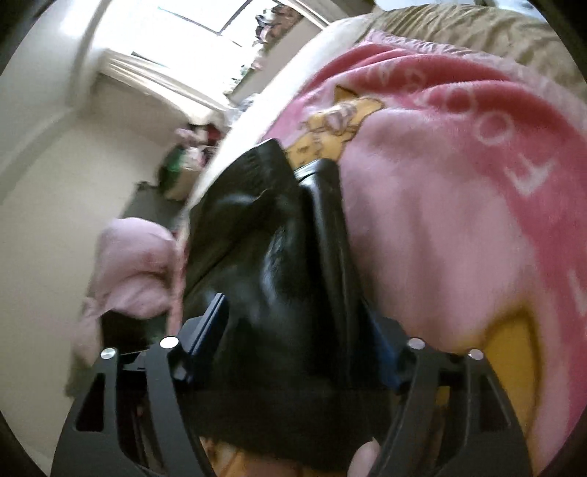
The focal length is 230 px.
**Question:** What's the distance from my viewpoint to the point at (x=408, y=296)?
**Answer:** Approx. 126 mm.

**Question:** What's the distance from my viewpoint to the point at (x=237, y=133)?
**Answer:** Approx. 1184 mm.

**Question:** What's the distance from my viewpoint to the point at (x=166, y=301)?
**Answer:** Approx. 900 mm.

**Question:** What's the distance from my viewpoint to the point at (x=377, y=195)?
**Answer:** Approx. 181 mm.

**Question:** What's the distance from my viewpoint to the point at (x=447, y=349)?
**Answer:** Approx. 92 mm.

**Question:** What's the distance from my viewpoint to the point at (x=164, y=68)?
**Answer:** Approx. 1745 mm.

